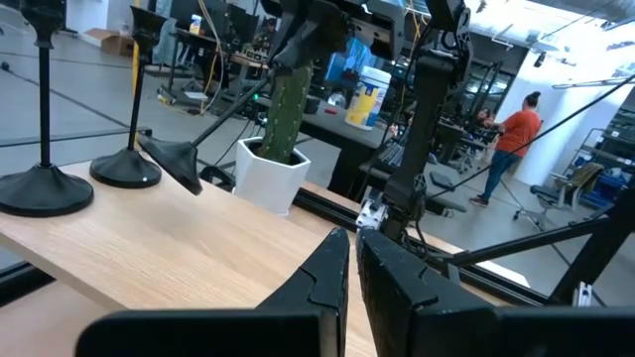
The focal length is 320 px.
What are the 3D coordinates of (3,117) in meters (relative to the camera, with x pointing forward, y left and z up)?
(2.489, 2.475, 0.501)

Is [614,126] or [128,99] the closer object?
[128,99]

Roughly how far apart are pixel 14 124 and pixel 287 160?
295.7 cm

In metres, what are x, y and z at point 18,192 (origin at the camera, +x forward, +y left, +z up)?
(0.246, 0.234, -0.009)

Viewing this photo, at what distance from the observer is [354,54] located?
112.2 centimetres

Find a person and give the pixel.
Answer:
(508, 134)

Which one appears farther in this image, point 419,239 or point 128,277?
point 419,239

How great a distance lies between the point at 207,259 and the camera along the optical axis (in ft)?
0.875

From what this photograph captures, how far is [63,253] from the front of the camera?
22.1cm

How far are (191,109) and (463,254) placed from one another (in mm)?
4476

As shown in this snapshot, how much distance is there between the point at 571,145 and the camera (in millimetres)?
4607

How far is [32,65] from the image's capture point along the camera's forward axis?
373.7cm

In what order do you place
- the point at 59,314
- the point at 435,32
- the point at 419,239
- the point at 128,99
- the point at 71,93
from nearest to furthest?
1. the point at 59,314
2. the point at 435,32
3. the point at 419,239
4. the point at 71,93
5. the point at 128,99

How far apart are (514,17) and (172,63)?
4.930m

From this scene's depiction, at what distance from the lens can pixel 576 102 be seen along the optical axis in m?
4.569

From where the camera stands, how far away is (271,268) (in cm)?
28.3

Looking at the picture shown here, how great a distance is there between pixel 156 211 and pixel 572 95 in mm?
5824

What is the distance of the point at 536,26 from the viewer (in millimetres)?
4301
